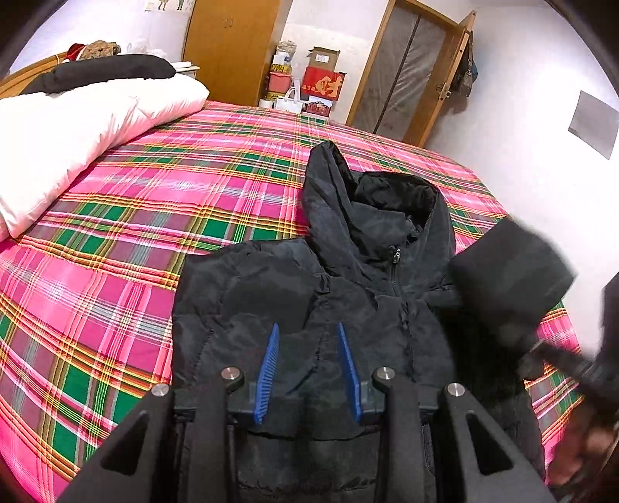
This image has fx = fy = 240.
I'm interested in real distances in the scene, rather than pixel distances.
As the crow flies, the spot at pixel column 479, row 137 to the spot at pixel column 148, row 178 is 233 cm.
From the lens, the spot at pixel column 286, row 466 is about 14 cm away.
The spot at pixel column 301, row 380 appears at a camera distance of 17 cm.
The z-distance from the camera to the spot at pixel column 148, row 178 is 38 cm.
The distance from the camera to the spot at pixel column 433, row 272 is 31 cm.
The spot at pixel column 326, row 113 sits 211 cm from the camera.
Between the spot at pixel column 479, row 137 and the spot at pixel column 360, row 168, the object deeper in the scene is the spot at pixel column 479, row 137.
